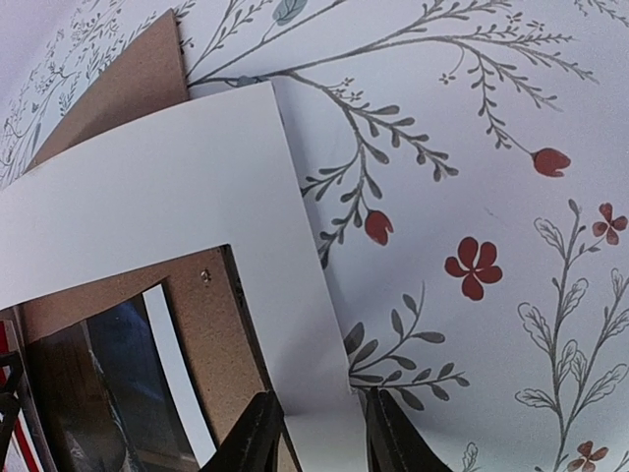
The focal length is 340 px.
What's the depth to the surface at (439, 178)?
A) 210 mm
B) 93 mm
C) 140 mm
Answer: B) 93 mm
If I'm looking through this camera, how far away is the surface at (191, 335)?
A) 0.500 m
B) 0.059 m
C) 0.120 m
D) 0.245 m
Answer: C) 0.120 m
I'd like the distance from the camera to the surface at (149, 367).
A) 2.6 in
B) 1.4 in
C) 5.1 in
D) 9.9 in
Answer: C) 5.1 in
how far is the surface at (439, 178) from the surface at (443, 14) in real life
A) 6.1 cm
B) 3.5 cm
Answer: A) 6.1 cm
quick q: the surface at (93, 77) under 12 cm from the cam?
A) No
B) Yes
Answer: A) No
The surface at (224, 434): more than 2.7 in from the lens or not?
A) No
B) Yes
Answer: B) Yes
